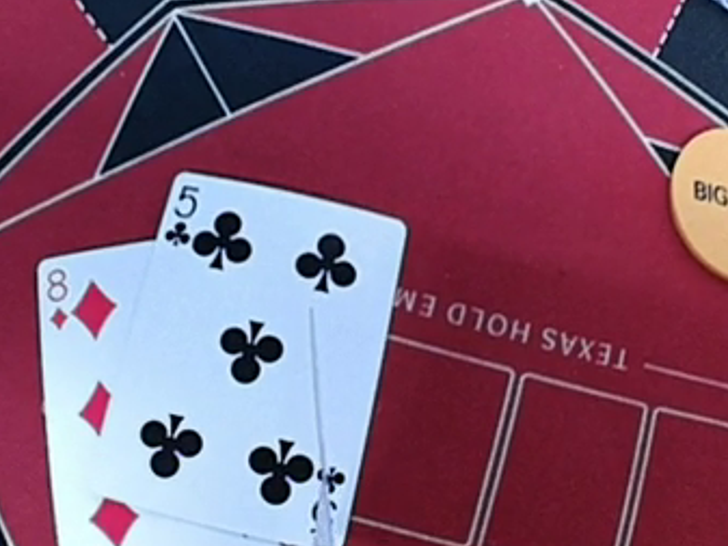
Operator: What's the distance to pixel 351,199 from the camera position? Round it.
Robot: 19 cm
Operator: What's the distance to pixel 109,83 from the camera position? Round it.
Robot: 20 cm
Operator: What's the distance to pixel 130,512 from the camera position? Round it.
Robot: 16 cm
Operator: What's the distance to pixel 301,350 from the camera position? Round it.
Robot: 18 cm
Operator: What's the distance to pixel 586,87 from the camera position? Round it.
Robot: 21 cm
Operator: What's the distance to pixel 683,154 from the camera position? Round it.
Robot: 20 cm
